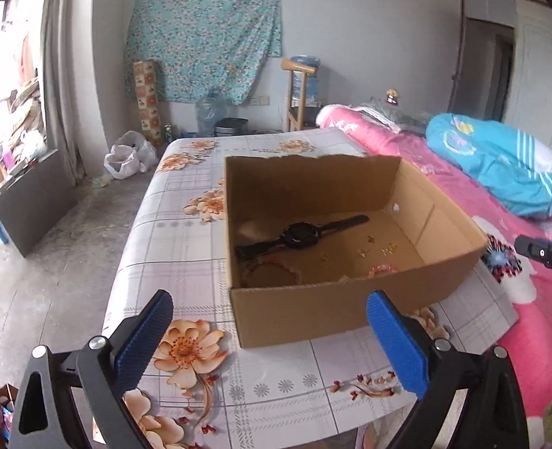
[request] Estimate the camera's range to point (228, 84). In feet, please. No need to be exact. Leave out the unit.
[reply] 6
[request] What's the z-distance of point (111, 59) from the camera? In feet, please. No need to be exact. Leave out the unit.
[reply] 4
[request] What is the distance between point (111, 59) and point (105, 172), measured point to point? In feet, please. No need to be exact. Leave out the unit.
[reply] 3
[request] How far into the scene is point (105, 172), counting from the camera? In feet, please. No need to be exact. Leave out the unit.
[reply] 5
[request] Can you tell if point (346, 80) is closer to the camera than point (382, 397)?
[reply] No
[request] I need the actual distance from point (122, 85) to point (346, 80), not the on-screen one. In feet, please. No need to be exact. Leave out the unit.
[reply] 7
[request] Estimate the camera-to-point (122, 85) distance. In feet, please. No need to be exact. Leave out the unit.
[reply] 5
